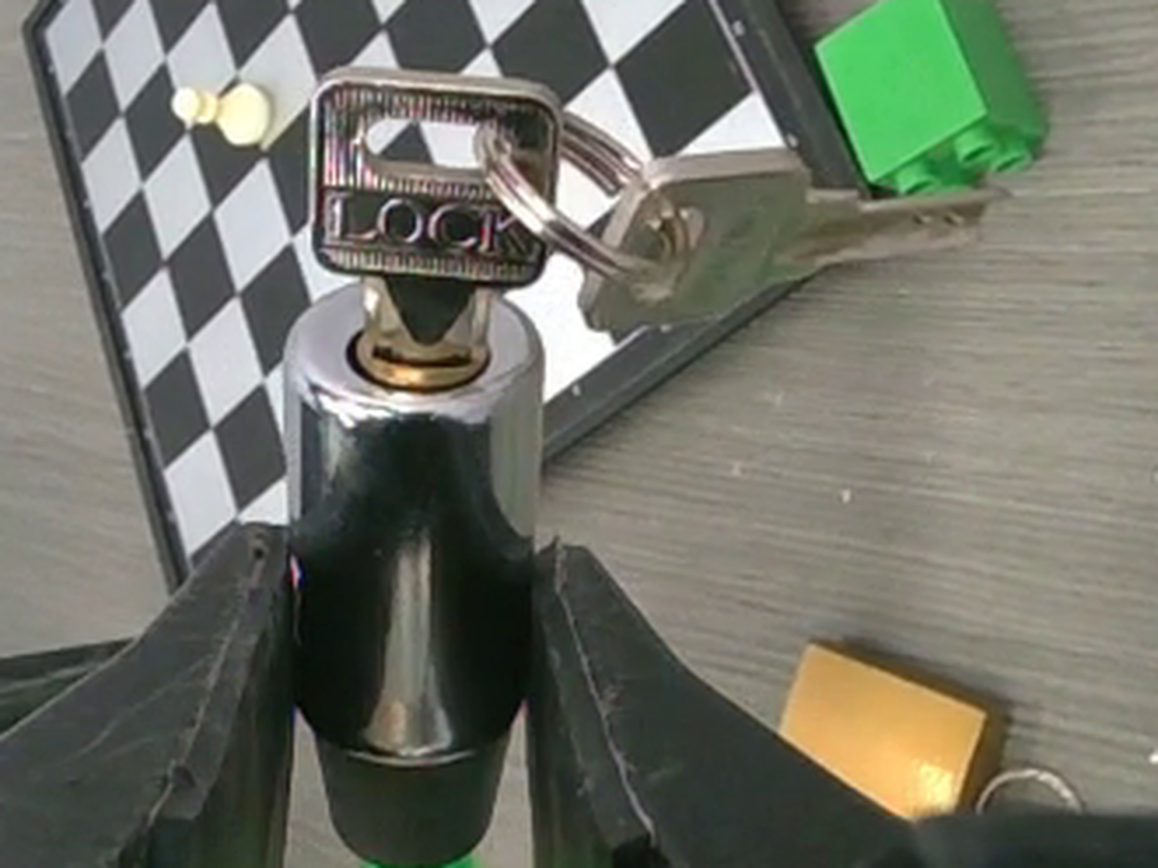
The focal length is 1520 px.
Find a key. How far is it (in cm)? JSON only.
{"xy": [421, 236], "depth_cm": 11.6}
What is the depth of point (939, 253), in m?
0.370
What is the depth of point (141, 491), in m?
0.584
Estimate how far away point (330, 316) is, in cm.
12.7
